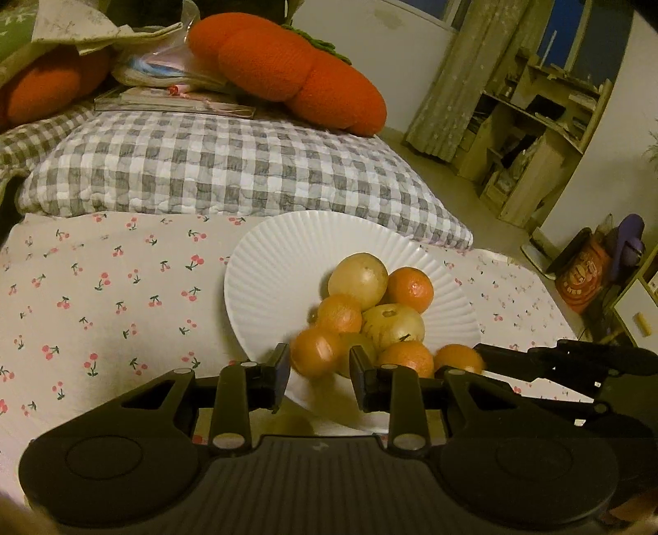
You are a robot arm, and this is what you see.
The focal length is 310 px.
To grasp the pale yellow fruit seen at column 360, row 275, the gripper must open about 4 centimetres.
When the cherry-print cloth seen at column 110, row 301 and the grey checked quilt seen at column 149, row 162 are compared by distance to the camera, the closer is the cherry-print cloth.
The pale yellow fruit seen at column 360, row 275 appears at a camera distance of 23 centimetres.
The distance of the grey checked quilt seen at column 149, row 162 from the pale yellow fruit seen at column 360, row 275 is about 24 centimetres.
